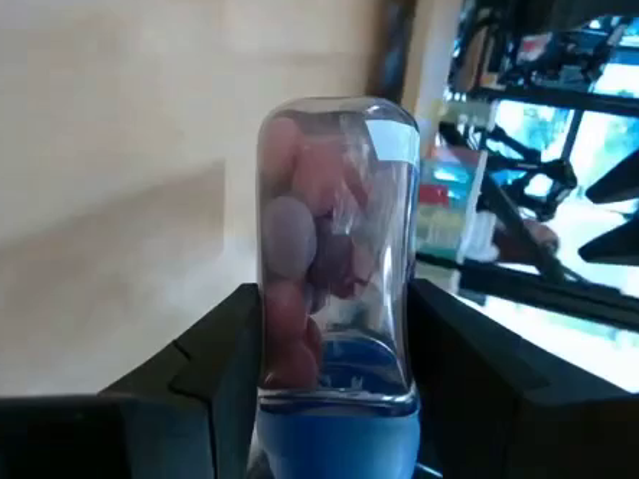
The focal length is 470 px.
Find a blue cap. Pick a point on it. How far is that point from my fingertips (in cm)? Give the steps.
Where the fingertips would meet: pixel (329, 305), depth: about 11.0 cm
Blue cap: pixel (339, 443), depth: about 8.8 cm
Forward = object depth - fingertip depth = 8.8 - 11.0 = -2.2 cm
Right of the fingertips: about 0.0 cm
Down from the fingertips: about 2.2 cm
Distance = sqrt(forward^2 + right^2 + down^2) = sqrt((-2.2)^2 + 0.0^2 + 2.2^2) = 3.1 cm
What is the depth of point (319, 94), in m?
0.299
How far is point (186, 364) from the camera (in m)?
0.067
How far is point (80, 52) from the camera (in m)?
0.126
